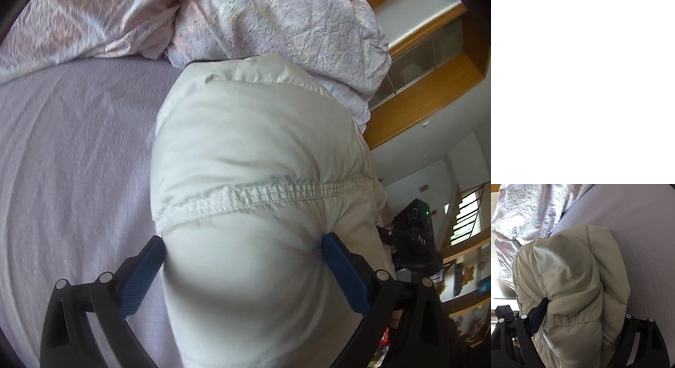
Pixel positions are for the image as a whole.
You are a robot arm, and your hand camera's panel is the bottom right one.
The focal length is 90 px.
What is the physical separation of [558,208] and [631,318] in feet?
1.006

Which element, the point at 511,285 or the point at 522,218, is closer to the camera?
the point at 522,218

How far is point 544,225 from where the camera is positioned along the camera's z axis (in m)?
0.250

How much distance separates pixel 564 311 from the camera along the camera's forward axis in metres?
0.072

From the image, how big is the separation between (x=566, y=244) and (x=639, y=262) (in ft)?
0.309

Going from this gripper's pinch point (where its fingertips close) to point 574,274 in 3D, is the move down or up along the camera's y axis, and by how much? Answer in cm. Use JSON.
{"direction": "up", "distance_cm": 3.8}

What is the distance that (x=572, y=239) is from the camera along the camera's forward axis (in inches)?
3.30

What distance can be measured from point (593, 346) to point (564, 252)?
0.316 ft

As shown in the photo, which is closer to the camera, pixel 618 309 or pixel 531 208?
pixel 618 309

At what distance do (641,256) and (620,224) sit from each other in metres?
0.063

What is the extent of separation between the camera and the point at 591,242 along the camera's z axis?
94mm

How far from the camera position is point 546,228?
0.262 metres

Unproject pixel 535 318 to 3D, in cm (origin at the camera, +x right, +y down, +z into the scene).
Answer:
(-4.5, 4.2, 6.9)

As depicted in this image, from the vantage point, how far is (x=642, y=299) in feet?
0.292

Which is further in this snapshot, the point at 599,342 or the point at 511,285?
the point at 511,285

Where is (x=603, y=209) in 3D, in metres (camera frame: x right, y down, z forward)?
(0.044, -0.133, 0.135)

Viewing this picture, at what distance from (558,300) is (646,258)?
11.6cm

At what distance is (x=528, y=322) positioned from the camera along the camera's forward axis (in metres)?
0.062

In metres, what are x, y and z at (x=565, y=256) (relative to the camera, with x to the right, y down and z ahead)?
(-0.016, -0.018, 0.078)

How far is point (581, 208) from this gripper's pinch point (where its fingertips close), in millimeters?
213

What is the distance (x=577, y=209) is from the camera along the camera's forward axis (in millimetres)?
184

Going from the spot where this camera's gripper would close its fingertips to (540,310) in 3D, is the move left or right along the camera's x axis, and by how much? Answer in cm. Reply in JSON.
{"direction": "left", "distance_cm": 3.6}

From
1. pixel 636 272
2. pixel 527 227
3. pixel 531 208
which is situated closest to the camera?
pixel 636 272

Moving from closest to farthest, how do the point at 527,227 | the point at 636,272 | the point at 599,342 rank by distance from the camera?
the point at 599,342 → the point at 636,272 → the point at 527,227

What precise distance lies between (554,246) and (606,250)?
5.5 centimetres

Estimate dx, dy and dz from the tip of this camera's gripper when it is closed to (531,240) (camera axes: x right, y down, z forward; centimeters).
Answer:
(-19.8, -18.1, 15.6)

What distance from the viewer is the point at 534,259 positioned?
0.298 feet
